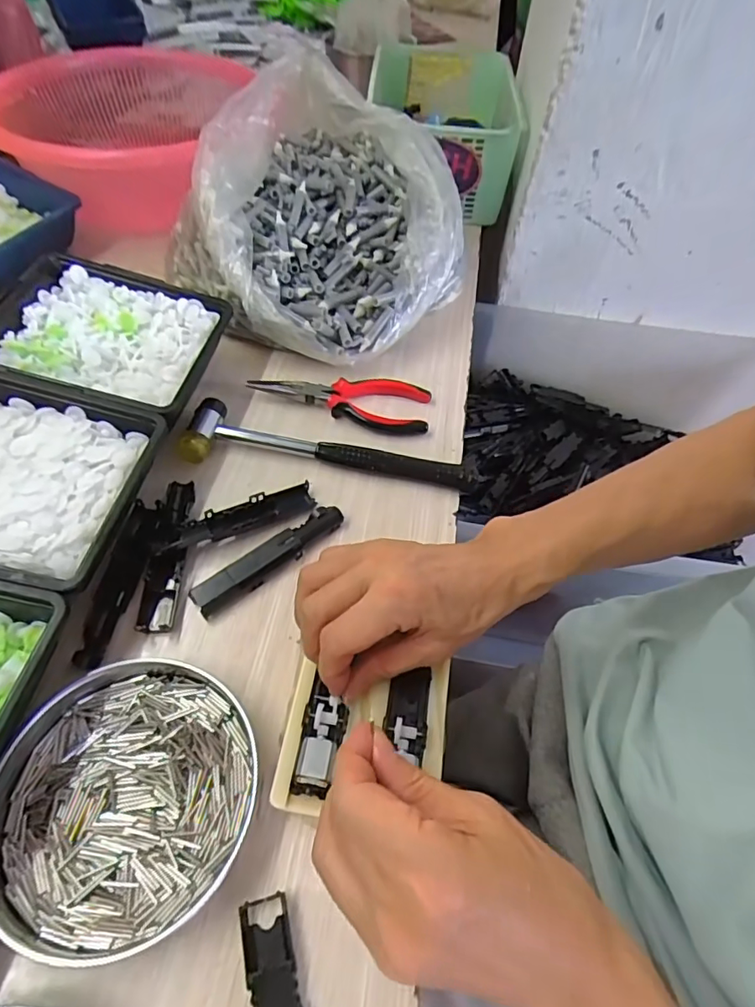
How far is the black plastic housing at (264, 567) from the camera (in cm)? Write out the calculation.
Edges: (195, 606), (341, 511)
Real span across the view: about 12.4 cm
Span in the image = sqrt((341 - 195)^2 + (606 - 511)^2) = 174 px
Focal length: about 520 px
Distance from the camera = focal length * real span / span in the image = 520 * 12.4 / 174 = 37.1 cm
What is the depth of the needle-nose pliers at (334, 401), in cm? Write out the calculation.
Edges: (246, 384), (430, 401)
Real span across the view: about 16.4 cm
Span in the image = sqrt((430 - 246)^2 + (401 - 384)^2) = 185 px
Distance from the camera = focal length * real span / span in the image = 520 * 16.4 / 185 = 46.1 cm
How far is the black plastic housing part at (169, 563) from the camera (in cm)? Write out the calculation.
Edges: (178, 483), (154, 634)
Real span across the view: about 10.9 cm
Span in the image = sqrt((178 - 154)^2 + (634 - 483)^2) = 153 px
Distance from the camera = focal length * real span / span in the image = 520 * 10.9 / 153 = 37.0 cm
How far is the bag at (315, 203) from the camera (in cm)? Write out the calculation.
Edges: (210, 119), (452, 299)
Real span across the view: about 29.3 cm
Span in the image = sqrt((452 - 210)^2 + (299 - 119)^2) = 302 px
Distance from the camera = focal length * real span / span in the image = 520 * 29.3 / 302 = 50.5 cm
